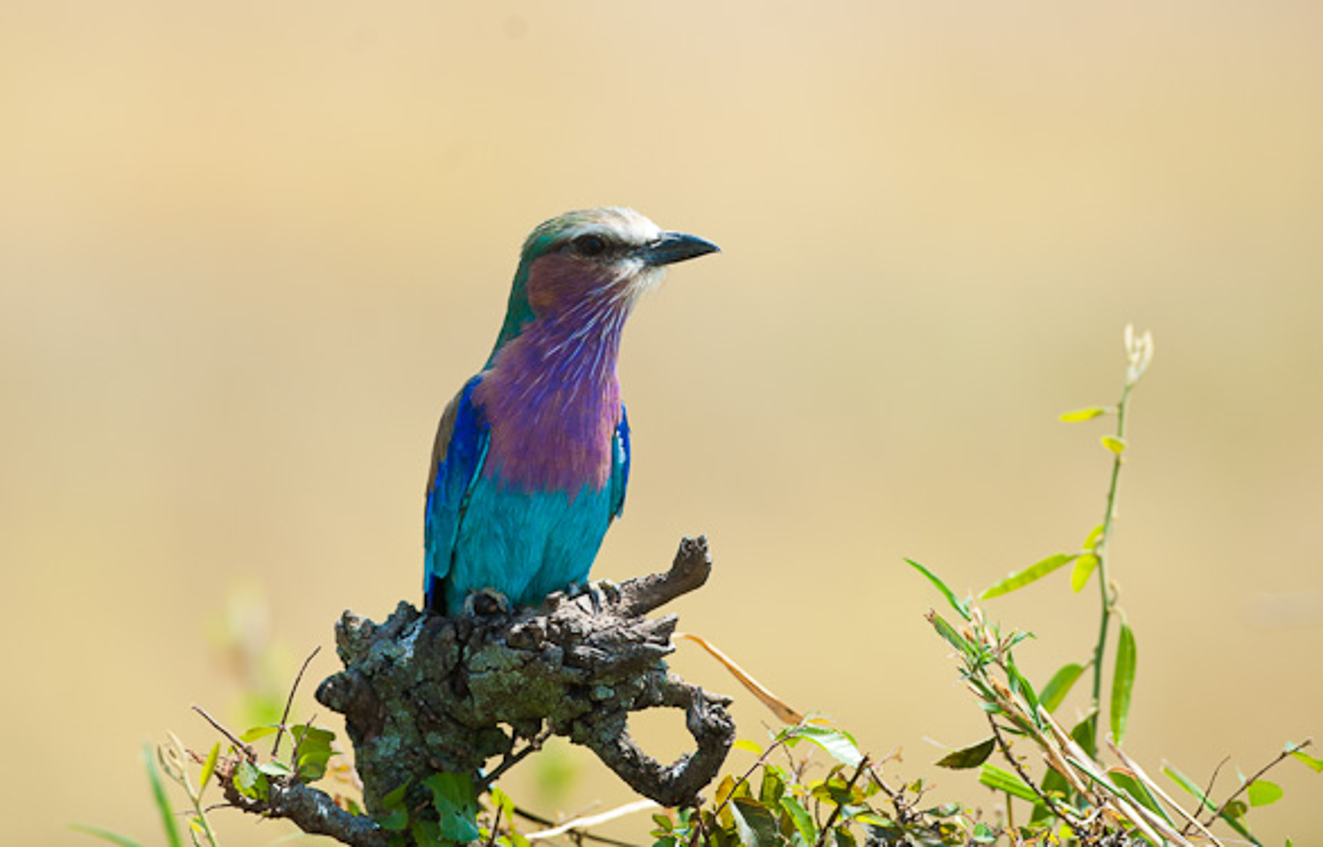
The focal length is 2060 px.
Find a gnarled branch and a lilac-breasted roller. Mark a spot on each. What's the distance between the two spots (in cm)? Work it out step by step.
Gnarled branch: at (524, 687), depth ≈ 70.8 cm
Lilac-breasted roller: at (542, 416), depth ≈ 82.9 cm
Gap across the image ≈ 9.3 cm
Depth gap = 82.9 - 70.8 = 12.1 cm
Total distance = sqrt(gap across the image^2 + depth gap^2) = sqrt(9.3^2 + 12.1^2) = 15.3 cm
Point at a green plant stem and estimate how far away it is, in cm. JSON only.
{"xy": [1102, 554], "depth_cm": 75.0}
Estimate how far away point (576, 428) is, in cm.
83.4
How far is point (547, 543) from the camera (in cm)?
83.6
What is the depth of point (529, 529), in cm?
83.3
